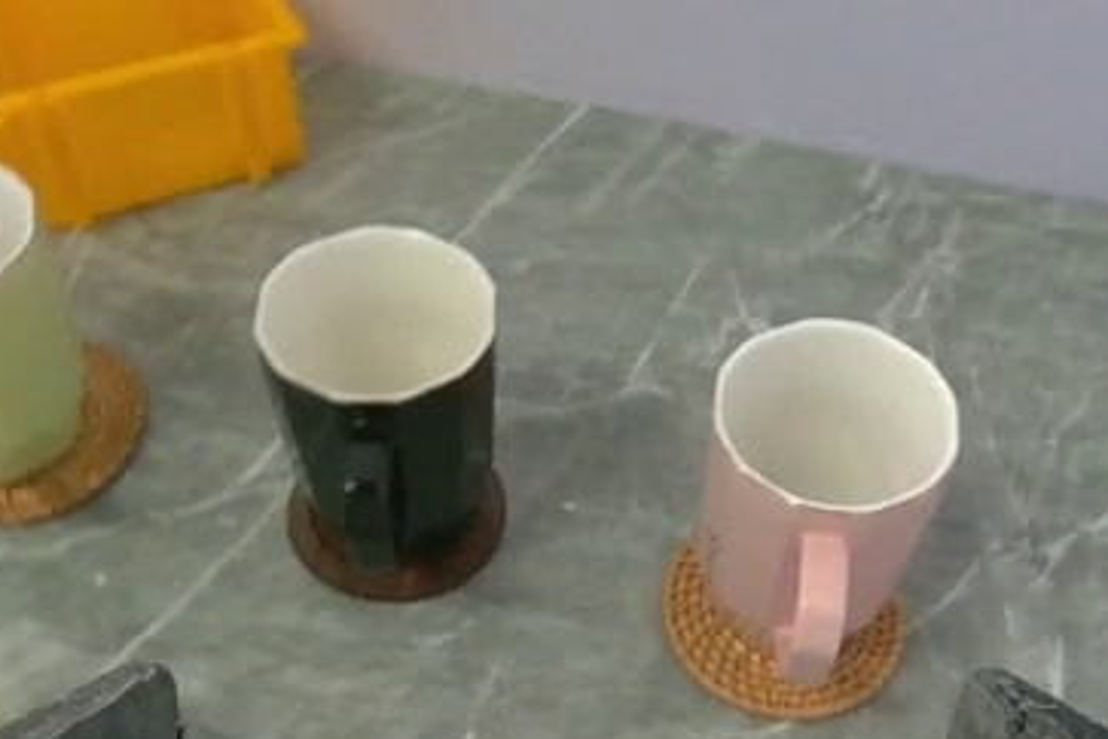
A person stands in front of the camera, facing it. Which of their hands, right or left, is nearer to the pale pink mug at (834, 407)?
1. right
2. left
2
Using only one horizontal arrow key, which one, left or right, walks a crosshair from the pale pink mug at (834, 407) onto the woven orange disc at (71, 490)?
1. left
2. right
1
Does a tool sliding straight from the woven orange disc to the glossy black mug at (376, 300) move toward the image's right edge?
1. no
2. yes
2
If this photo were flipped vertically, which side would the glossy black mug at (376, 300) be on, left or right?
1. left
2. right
1
